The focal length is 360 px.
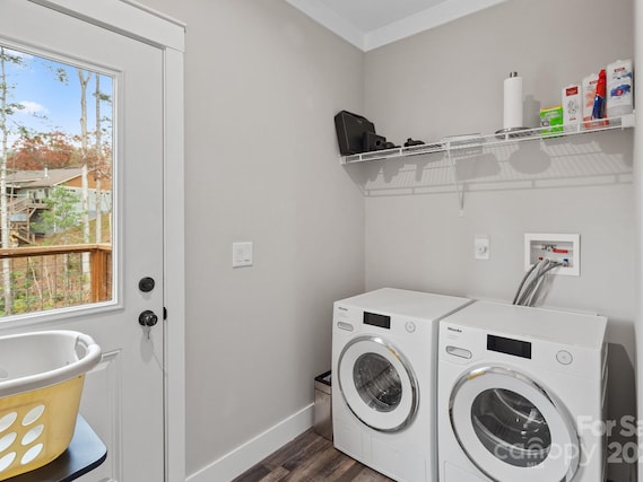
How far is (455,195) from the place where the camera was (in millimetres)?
2239

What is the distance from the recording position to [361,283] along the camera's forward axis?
267cm

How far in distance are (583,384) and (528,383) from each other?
0.18 metres

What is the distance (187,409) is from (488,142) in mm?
2024

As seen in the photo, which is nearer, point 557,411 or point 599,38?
point 557,411

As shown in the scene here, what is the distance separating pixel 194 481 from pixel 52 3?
77.7 inches

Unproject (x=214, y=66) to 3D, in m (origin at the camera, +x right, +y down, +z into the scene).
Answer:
(-0.50, -0.83, 1.73)

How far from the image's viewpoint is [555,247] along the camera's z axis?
1888mm

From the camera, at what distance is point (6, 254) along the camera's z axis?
120 cm

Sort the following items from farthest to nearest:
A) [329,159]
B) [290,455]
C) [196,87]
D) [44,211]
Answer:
1. [329,159]
2. [290,455]
3. [196,87]
4. [44,211]

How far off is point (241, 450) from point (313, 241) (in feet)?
3.94

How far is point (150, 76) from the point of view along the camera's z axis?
1.51 meters

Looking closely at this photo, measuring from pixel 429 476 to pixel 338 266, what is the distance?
1273 mm

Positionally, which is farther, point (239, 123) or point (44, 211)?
point (239, 123)

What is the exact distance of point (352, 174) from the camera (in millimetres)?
2569

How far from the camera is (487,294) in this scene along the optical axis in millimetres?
2113

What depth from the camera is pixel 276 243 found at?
2.04 metres

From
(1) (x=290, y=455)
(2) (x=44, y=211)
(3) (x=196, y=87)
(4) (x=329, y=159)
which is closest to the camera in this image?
(2) (x=44, y=211)

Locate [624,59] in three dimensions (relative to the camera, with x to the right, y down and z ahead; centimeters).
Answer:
(144, -86, 168)

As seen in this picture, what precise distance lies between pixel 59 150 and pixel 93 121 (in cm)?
16

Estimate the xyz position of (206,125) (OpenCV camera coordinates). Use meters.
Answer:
(-0.53, -0.54, 1.70)

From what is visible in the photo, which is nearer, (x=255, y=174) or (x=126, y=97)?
(x=126, y=97)

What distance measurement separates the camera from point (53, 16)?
1.27m
